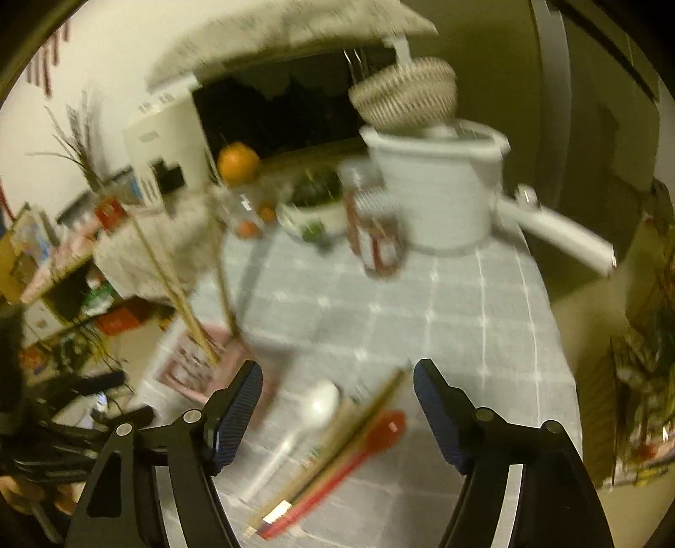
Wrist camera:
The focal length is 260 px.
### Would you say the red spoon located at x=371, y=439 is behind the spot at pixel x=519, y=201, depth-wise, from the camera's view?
no

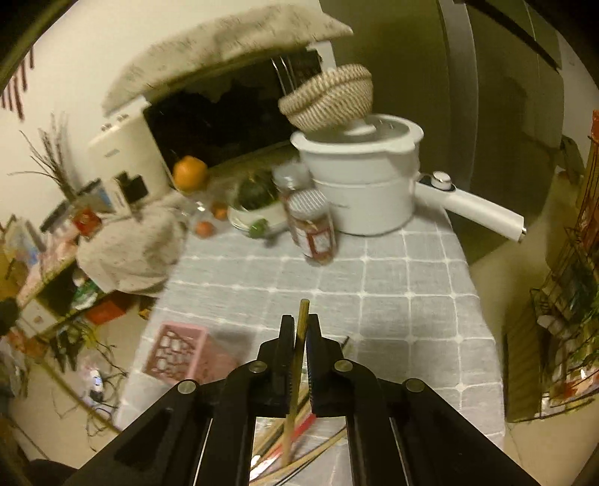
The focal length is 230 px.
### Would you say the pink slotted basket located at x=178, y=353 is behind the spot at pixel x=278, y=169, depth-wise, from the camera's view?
no

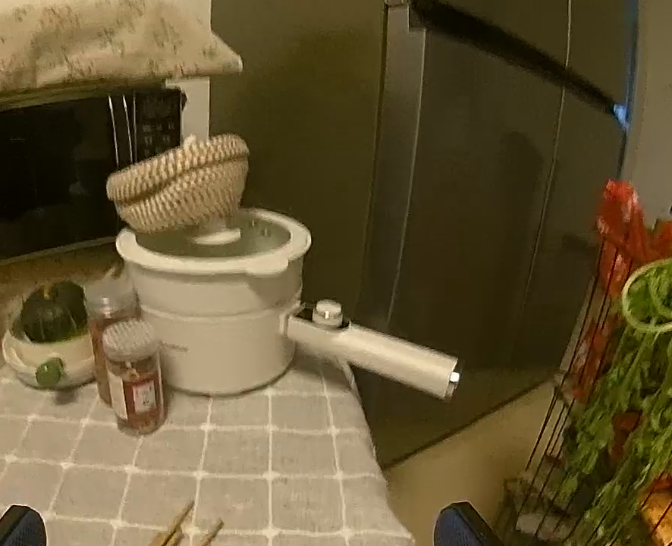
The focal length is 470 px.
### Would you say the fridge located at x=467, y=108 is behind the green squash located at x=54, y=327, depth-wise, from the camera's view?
yes

